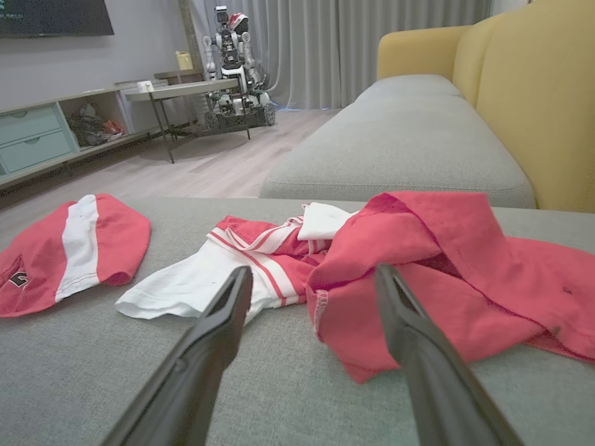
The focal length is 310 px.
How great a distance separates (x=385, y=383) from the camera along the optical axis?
7.43 inches

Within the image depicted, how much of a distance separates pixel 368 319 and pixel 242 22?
3.27m

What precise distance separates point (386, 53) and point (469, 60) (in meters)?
1.02

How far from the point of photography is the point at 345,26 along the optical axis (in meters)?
3.01

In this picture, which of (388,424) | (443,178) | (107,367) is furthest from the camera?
(443,178)

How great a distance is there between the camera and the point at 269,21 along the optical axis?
324.1 centimetres

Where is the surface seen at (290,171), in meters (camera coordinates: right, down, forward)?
(-0.012, -0.113, 0.676)

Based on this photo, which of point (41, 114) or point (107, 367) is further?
point (41, 114)

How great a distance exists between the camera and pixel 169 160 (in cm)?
221.9

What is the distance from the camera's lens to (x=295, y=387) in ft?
0.64

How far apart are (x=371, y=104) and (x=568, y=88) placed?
0.78 meters

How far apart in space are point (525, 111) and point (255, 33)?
337.2cm

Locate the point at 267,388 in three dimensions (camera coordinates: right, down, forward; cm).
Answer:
(-1.9, 10.7, 19.8)

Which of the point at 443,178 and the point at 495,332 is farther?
the point at 443,178

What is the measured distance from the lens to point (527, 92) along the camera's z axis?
0.67 meters

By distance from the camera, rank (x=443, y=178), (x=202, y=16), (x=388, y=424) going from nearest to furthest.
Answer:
(x=388, y=424), (x=443, y=178), (x=202, y=16)

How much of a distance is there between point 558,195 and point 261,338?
0.55m

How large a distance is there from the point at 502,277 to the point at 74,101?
2783mm

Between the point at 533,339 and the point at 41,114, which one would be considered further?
the point at 41,114

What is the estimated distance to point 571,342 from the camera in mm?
183

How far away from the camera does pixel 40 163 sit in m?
1.85

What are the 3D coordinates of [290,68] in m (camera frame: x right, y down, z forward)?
(-0.064, -1.699, 3.368)

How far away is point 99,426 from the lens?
19.7cm
